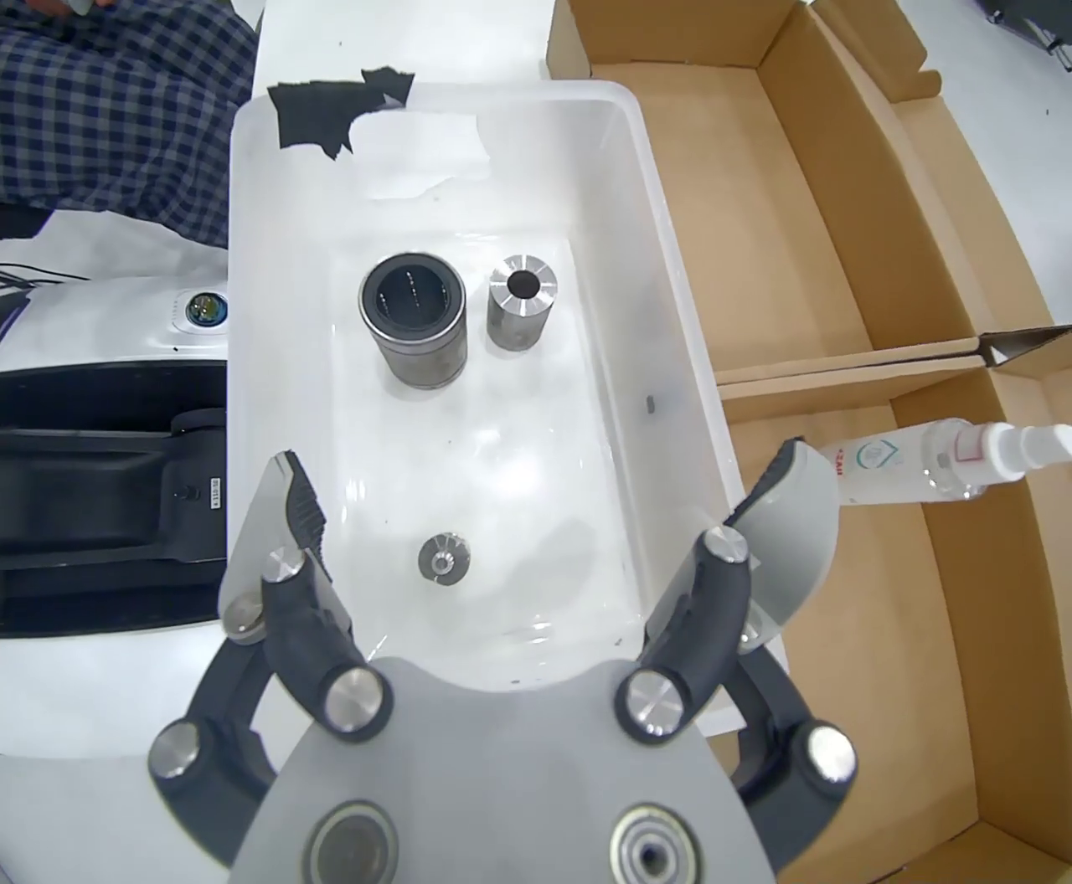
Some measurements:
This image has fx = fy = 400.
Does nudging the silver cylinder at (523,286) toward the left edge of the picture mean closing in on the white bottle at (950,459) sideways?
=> no
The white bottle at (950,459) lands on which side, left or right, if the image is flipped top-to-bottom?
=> right
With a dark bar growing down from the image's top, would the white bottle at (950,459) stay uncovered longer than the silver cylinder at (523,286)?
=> yes
